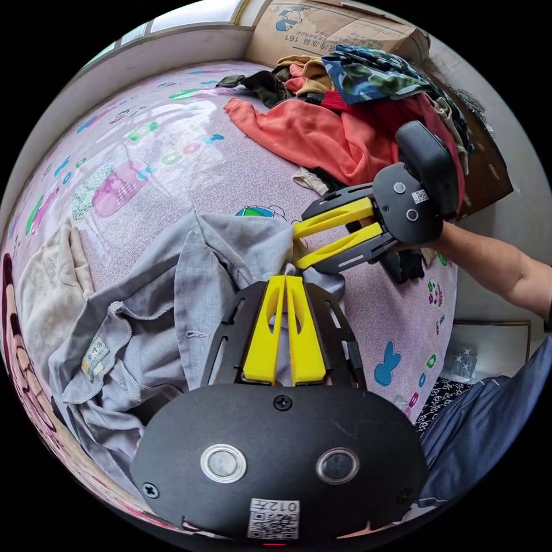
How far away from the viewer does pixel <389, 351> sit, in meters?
around 0.281 meters

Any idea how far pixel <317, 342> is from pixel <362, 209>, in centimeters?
around 13.2 centimeters

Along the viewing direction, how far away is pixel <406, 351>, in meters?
around 0.296 meters

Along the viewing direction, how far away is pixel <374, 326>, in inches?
around 11.0 inches

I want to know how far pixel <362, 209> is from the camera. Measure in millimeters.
around 136 millimeters

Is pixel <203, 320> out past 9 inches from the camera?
no

